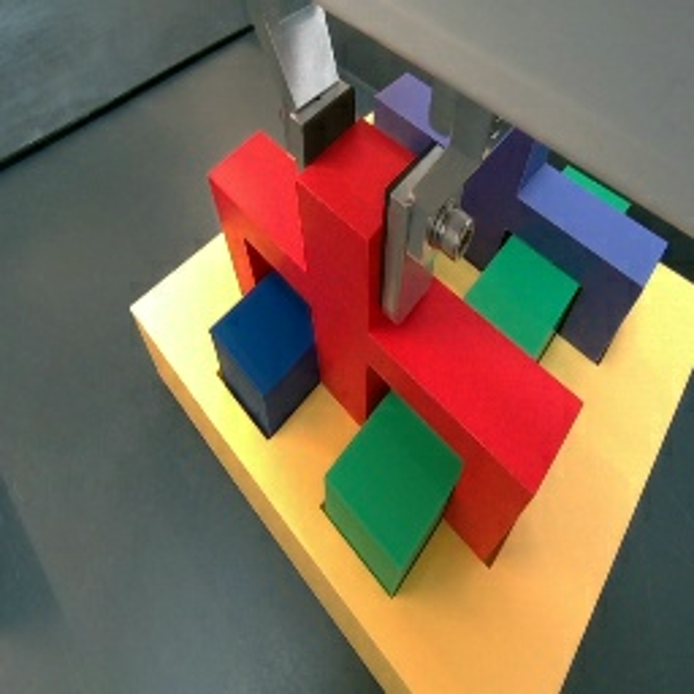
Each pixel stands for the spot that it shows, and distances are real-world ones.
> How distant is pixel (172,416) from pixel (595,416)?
23.0 centimeters
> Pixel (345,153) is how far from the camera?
13.1 centimeters
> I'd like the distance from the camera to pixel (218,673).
19.6 centimeters
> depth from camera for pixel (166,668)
19.7 centimeters
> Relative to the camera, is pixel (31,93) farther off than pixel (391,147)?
yes
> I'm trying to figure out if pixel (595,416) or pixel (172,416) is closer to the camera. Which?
pixel (595,416)
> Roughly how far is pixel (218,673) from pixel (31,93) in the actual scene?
38.7 centimeters
